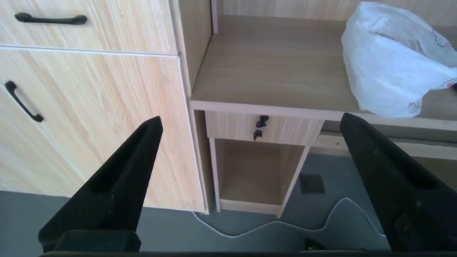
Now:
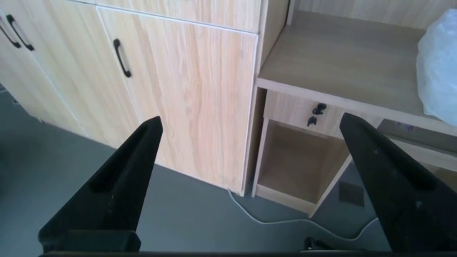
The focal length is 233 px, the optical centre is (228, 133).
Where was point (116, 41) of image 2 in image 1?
[10, 83]
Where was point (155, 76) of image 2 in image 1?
[73, 115]
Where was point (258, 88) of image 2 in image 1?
[195, 111]
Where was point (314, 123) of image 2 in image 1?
[260, 135]
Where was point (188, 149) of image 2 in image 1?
hidden
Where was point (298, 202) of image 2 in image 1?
[264, 207]
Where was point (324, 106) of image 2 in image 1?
[266, 118]
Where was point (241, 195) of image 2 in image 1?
[206, 213]
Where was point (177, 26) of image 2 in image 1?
[82, 58]
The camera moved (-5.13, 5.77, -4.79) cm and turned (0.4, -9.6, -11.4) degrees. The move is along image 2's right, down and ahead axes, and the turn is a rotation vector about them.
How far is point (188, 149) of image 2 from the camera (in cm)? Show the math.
Match in image 1: hidden, so can't triangulate
Depth by eye ≈ 85.2 cm
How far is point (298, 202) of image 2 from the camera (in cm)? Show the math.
Match in image 1: (264, 207)
Lens distortion: small
Corrected for the turn = (264, 207) rotated by (-0.4, 9.6, 11.4) degrees = (289, 221)
Disparity in y = 221 − 202 = 19 px
Pixels from centre = 221 − 133 = 88 px
Depth = (focal length × move down − pixels from centre × move ahead) ÷ disparity = (233 × 5.77 − 88 × (-4.79)) ÷ 19 = (1344.41 − (-421.52)) ÷ 19 = 1765.93 ÷ 19 = 92.9 cm
